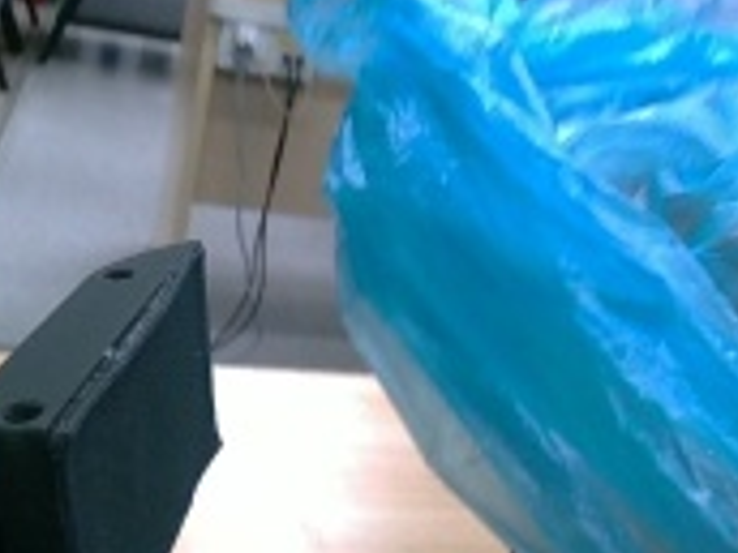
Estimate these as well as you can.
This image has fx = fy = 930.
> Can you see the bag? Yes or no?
Yes.
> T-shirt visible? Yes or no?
No.
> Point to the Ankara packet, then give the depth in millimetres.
I can't find the Ankara packet in this picture.
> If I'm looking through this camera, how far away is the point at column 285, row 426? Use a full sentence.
The depth at the point at column 285, row 426 is 559 millimetres.
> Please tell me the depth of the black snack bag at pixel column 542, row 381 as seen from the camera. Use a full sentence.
I can't see the black snack bag here.
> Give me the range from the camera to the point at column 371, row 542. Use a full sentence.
The distance between the camera and the point at column 371, row 542 comes out to 478 millimetres.
